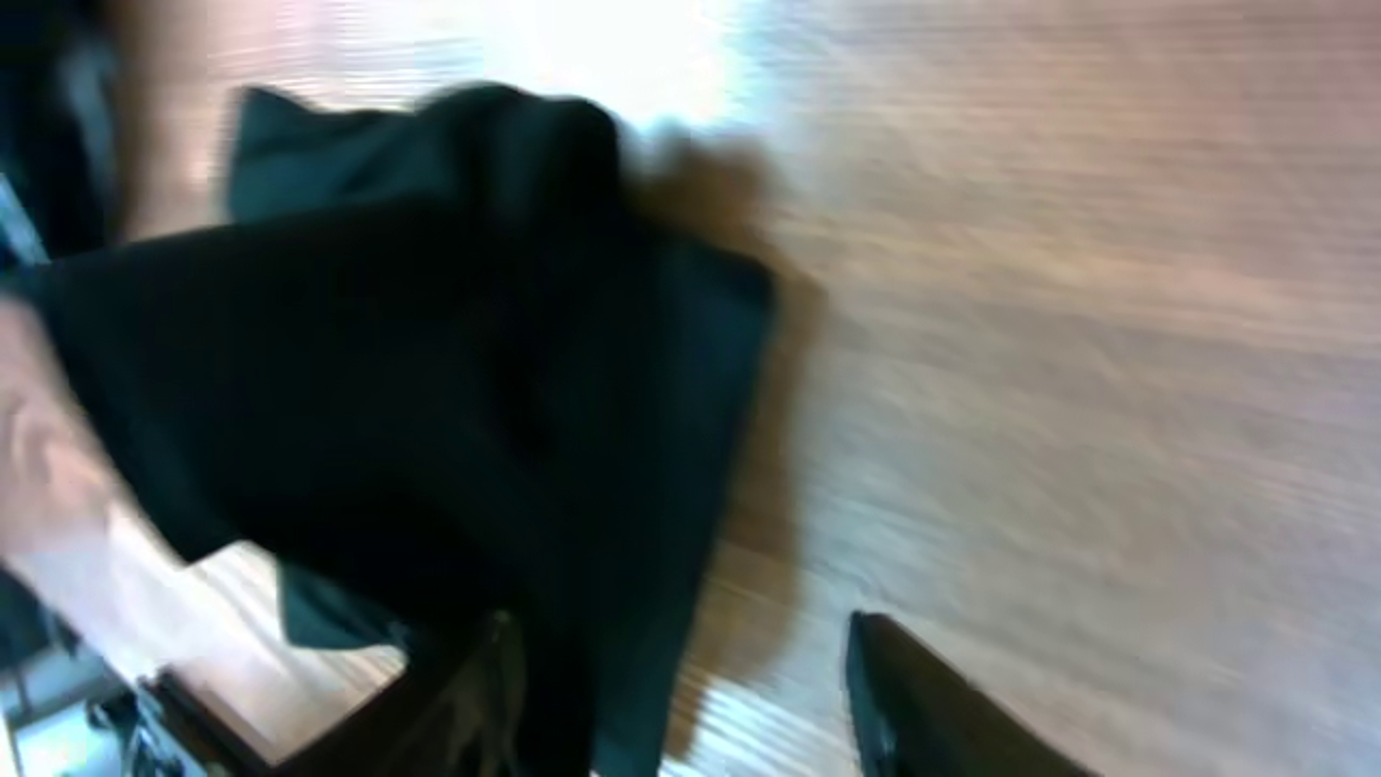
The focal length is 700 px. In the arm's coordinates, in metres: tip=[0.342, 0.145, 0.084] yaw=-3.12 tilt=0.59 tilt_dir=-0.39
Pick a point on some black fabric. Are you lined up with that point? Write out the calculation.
Black fabric: pixel (411, 378)
Spot straight below the gripper: (888, 461)
Offset right in the image ~ -0.086 m
Offset up in the image ~ 0.024 m
Image right, in the arm's axes = (cos(yaw), sin(yaw)) = (cos(-3.12), sin(-3.12)) = (-1.000, -0.022)
Image up, in the arm's axes = (-sin(yaw), cos(yaw)) = (0.022, -1.000)
Move = offset right * image right + offset up * image up = -0.086 * (-1.000, -0.022) + 0.024 * (0.022, -1.000) = (0.087, -0.022) m
Goal = tip + move = (0.342, 0.145) + (0.087, -0.022) = (0.429, 0.123) m
Distance to move = sqrt(0.087**2 + (-0.022)**2) = 0.090 m
Lined up (within 0.02 m)? 0.090 >= 0.02, so no
